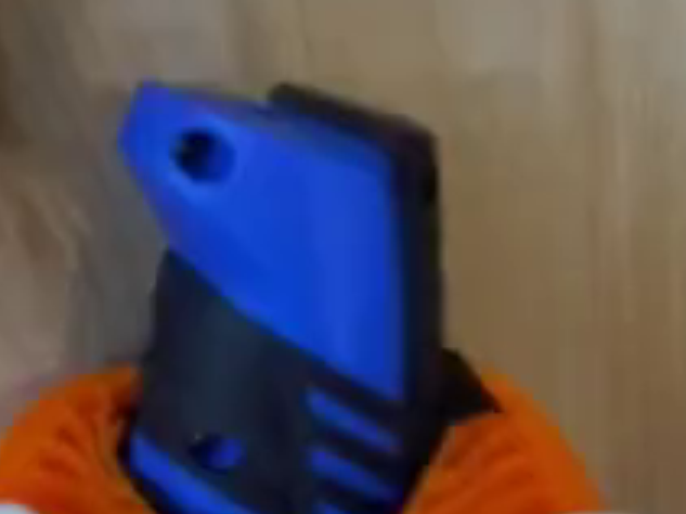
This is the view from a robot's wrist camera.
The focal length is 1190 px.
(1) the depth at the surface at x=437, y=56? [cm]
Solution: 22.9 centimeters
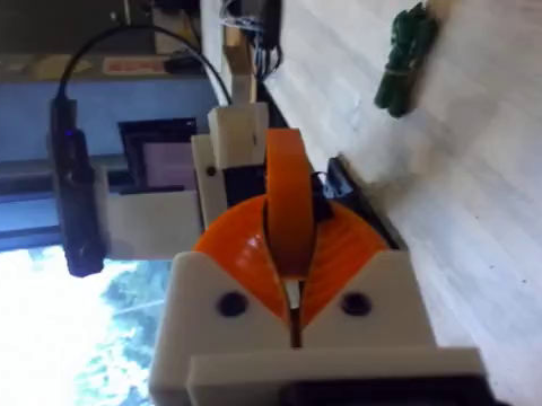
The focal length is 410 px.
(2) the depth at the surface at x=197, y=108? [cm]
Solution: 344.4 centimeters
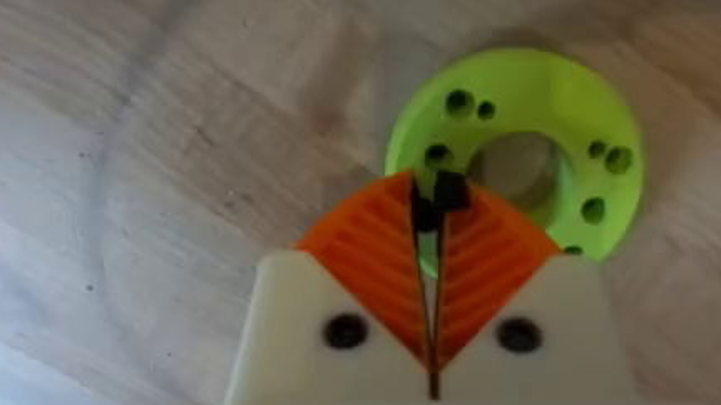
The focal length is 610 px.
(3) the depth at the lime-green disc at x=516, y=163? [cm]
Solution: 21.4 centimeters
